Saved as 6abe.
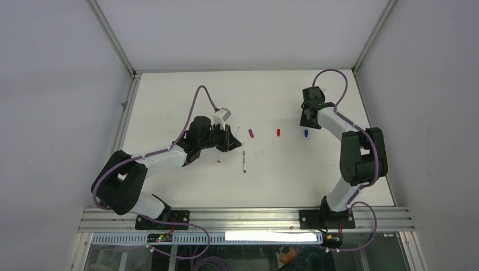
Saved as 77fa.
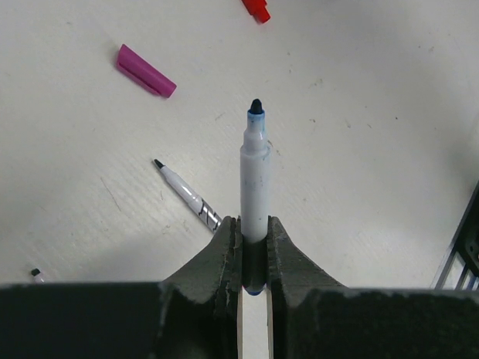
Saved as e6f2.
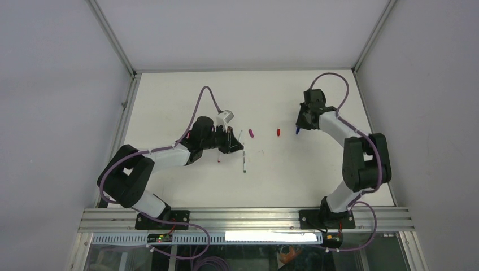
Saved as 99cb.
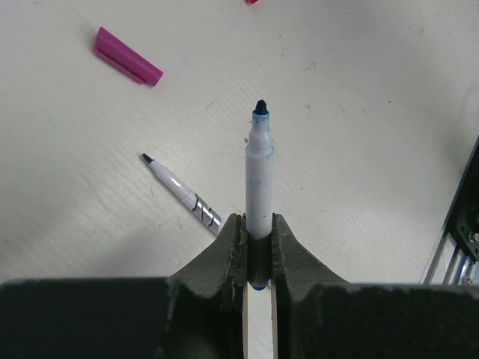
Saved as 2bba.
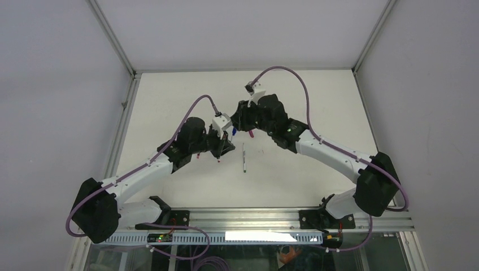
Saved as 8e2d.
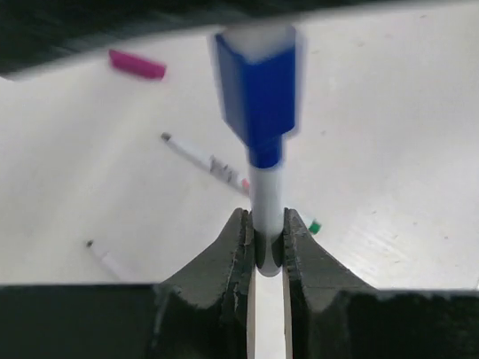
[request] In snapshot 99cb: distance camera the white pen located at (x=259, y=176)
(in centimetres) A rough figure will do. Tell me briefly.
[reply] The white pen located at (x=259, y=176) sits about 10 cm away.
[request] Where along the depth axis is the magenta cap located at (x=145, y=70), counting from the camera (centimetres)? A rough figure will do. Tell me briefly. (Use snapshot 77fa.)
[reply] 22 cm from the camera.
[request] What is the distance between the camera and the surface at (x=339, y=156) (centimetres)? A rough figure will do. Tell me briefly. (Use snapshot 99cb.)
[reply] I'd say 29 cm.
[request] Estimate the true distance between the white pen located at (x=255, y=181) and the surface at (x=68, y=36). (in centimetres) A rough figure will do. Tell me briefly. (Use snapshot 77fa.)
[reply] 18 cm or so.
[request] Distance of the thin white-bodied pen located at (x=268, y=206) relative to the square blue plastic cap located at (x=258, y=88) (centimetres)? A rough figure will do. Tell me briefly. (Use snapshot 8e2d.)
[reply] 4 cm or so.
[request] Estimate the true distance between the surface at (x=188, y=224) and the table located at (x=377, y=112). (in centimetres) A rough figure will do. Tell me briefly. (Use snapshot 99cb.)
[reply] About 23 cm apart.
